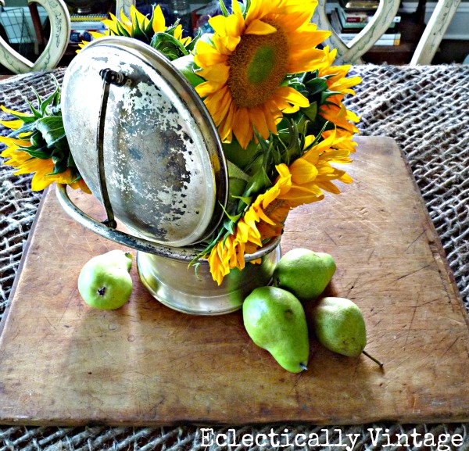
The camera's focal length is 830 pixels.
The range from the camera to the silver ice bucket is 28.4 inches.
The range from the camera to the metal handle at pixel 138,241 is 30.3 inches.
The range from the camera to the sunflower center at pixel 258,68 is 28.4 inches.
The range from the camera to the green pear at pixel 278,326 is 31.7 inches.
